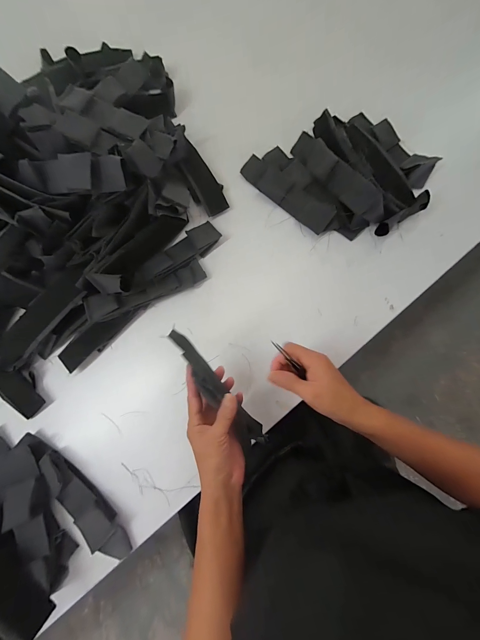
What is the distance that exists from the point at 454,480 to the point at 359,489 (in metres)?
0.10

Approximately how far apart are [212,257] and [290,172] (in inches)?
8.45

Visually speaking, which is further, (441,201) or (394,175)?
(441,201)

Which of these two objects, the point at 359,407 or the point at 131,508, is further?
the point at 131,508

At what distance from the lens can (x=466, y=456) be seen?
0.916 feet

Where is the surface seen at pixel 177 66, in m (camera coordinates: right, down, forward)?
(-0.140, -0.568, 0.598)

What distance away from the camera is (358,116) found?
56.0 centimetres

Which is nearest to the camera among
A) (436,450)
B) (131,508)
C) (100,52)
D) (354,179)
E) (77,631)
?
(436,450)

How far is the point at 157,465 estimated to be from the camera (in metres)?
0.42

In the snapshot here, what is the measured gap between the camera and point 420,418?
1.12 metres

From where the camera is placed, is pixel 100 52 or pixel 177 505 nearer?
pixel 177 505

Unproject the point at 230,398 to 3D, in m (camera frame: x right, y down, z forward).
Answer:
(-0.012, 0.094, 0.319)

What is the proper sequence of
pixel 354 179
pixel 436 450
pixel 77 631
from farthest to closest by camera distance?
pixel 77 631 > pixel 354 179 > pixel 436 450

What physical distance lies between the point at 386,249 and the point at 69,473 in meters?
0.64

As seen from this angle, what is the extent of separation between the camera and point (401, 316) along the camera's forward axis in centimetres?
124.2

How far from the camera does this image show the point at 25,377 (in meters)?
0.43

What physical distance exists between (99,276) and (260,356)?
277mm

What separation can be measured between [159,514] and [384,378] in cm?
101.5

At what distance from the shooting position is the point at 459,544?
0.18m

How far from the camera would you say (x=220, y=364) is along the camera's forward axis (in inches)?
17.51

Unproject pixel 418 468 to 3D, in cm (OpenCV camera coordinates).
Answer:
(20.0, 16.6, 29.9)

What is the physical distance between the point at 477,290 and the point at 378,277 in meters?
1.04

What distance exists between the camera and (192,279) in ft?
1.50
